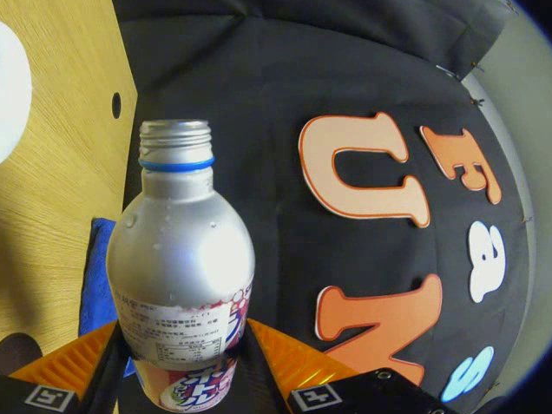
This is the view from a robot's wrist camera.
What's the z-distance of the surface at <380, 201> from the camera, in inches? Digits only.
23.9

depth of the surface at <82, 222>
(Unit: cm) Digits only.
31.9

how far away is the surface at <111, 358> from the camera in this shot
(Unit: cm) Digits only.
8.9

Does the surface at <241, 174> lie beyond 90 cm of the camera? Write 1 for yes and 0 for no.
0

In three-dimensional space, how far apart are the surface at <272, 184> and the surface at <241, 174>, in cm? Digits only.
6.8

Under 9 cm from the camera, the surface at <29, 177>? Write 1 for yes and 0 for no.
0

